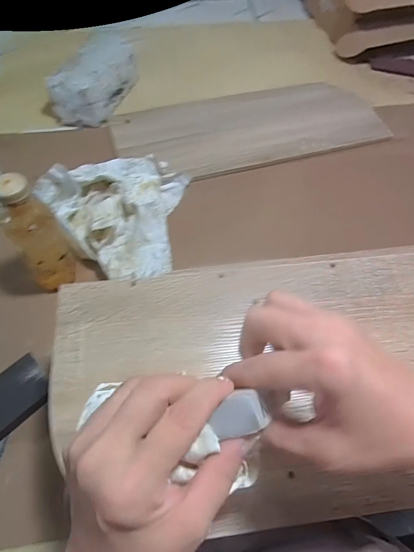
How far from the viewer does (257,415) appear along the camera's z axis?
0.196 meters

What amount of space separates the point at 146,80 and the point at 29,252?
1.887 ft

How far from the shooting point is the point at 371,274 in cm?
38.8

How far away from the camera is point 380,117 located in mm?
812

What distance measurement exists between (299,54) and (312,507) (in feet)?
3.128

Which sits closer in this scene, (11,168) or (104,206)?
(104,206)

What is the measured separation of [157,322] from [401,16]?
1081mm

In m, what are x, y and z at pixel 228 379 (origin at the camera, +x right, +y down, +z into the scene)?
(0.013, 0.064, 0.214)

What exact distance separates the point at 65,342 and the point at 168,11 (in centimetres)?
112.8

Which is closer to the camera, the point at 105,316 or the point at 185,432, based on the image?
the point at 185,432

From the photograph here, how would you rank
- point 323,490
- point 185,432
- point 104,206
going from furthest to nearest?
point 104,206
point 323,490
point 185,432

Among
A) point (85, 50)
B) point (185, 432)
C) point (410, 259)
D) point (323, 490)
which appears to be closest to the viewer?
point (185, 432)

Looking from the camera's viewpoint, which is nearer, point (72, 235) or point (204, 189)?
point (72, 235)

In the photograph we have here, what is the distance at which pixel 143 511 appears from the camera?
16.1 centimetres

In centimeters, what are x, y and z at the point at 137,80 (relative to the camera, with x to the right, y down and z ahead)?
(-16.7, -47.0, 83.6)

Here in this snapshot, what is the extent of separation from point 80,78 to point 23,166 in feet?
0.769

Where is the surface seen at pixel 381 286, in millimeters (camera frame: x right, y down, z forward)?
(191, 11, 382)

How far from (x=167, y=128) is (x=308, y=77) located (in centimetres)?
38.6

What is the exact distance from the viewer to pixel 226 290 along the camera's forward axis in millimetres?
376

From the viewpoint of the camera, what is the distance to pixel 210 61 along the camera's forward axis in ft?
2.688

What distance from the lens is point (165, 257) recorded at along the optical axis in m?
0.609

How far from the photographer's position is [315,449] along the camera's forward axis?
0.189m

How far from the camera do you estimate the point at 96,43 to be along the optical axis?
798 millimetres
